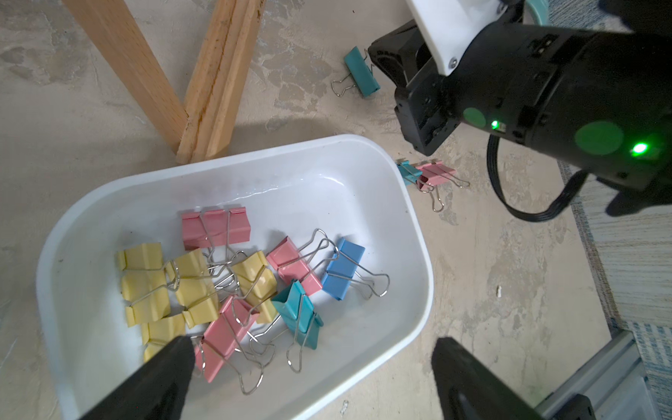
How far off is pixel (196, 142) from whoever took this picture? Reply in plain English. 16.6 centimetres.
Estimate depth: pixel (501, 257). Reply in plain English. 37.6 centimetres or so.
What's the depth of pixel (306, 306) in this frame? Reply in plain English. Roughly 22.0 centimetres from the viewpoint.
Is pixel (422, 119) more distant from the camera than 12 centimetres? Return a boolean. true
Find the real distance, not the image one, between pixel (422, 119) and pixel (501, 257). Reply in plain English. About 29.7 centimetres, straight-line.
